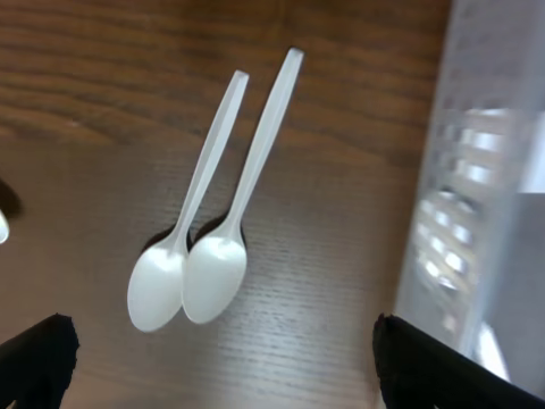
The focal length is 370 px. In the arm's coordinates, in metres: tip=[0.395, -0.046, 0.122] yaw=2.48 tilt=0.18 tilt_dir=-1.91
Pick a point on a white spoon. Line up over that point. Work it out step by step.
White spoon: at (156, 280)
Going straight down, the gripper lands at: (231, 200)
Error right in the image ≈ -0.045 m
Error up in the image ≈ -0.051 m
Image right, in the arm's axes = (cos(yaw), sin(yaw)) = (cos(2.48), sin(2.48)) = (-0.789, 0.614)
Image up, in the arm's axes = (-sin(yaw), cos(yaw)) = (-0.614, -0.789)
Move = error right × image right + error up × image up = -0.045 × (-0.789, 0.614) + (-0.051) × (-0.614, -0.789) = (0.067, 0.013) m
Target = tip + move = (0.395, -0.046) + (0.067, 0.013) = (0.462, -0.033) m
Distance to move = √(0.067² + 0.013²) = 0.068 m
Lined up before moving (within 0.02 m)? 0.068 ≥ 0.02, so no
